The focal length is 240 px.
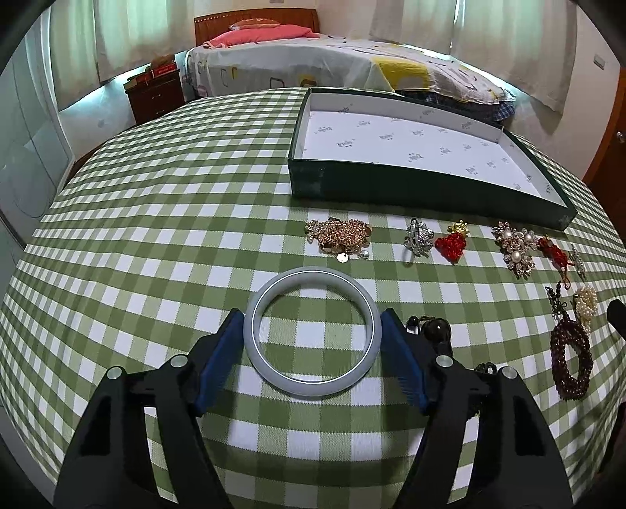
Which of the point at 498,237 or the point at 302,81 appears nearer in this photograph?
the point at 498,237

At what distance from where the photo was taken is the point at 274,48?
0.60m

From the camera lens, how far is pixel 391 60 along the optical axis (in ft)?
1.39

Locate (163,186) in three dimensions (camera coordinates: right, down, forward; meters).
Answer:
(-0.147, -0.065, 0.198)

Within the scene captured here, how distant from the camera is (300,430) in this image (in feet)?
0.29

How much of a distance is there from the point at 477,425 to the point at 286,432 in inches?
4.00

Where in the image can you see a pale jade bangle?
(315,333)

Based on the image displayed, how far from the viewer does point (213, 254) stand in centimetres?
15.0

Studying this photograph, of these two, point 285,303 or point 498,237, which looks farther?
point 498,237

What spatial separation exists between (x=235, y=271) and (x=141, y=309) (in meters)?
0.07

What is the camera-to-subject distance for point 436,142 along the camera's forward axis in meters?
0.26

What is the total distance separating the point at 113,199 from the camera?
19.3 centimetres

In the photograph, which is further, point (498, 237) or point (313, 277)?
point (498, 237)

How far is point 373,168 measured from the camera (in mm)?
152

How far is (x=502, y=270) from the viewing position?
143mm

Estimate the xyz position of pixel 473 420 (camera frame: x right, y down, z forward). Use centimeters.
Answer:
(8.6, 9.0, 8.4)

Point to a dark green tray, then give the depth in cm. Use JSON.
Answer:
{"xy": [427, 188], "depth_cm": 16.2}

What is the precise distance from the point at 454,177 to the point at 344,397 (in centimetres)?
15.9

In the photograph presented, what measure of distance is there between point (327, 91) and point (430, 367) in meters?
0.34
